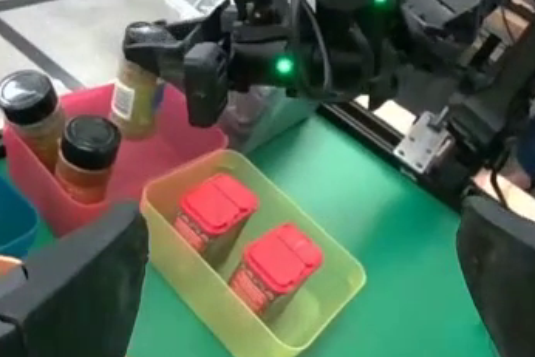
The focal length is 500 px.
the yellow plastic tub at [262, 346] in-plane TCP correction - 1 cm left, 23 cm down
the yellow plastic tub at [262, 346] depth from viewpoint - 39 cm
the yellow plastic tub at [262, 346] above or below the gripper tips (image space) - below
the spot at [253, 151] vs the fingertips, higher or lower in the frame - higher
